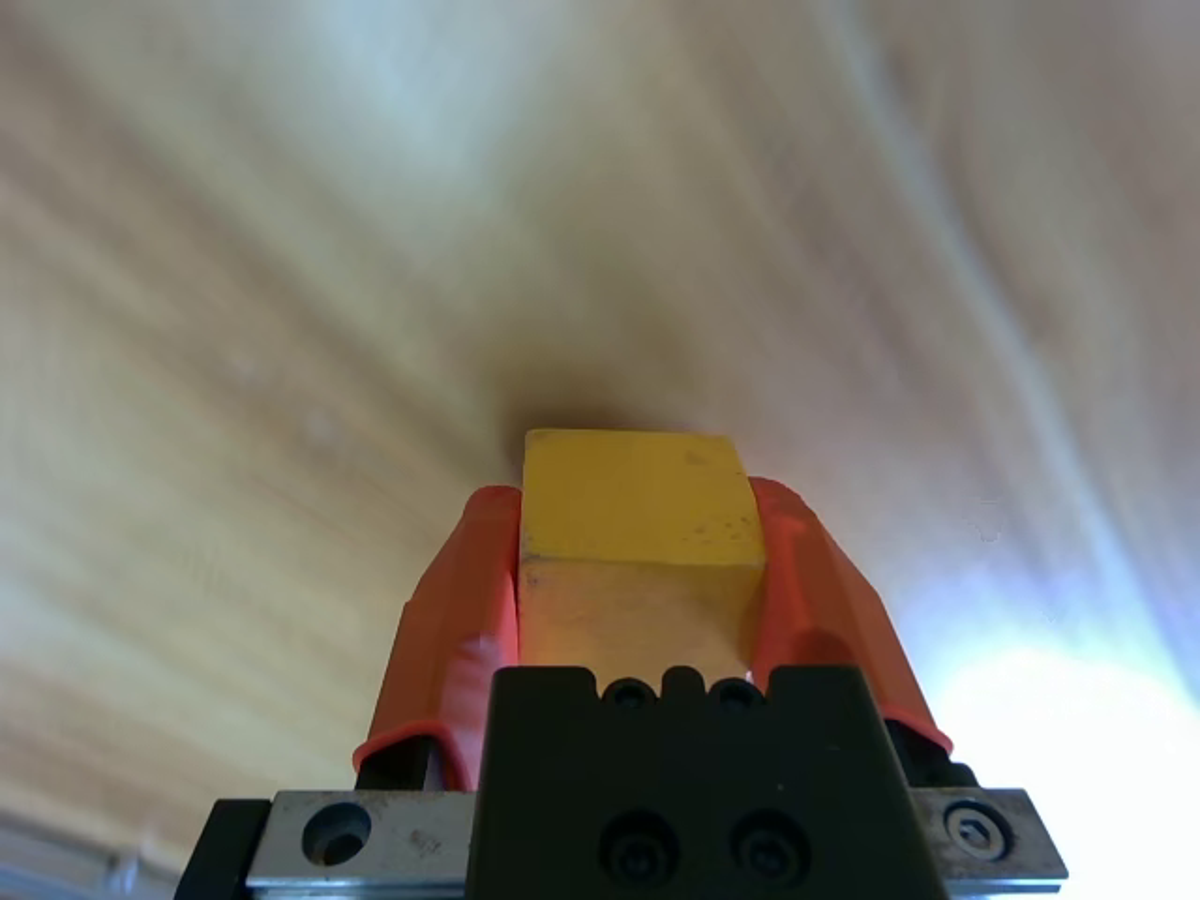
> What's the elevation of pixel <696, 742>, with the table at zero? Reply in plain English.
Its height is 79 millimetres.
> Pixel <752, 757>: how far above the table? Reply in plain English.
Its height is 81 millimetres.
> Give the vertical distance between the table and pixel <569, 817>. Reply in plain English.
It's 88 millimetres up.
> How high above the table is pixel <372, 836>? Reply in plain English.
It's 84 millimetres up.
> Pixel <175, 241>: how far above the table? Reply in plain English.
It's 0 millimetres up.
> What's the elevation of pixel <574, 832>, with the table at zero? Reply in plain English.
Its height is 89 millimetres.
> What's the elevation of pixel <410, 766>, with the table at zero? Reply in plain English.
Its height is 74 millimetres.
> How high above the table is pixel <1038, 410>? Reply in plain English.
Its height is 0 millimetres.
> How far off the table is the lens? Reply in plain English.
It's 121 millimetres up.
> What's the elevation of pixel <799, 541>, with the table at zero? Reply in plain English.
It's 34 millimetres up.
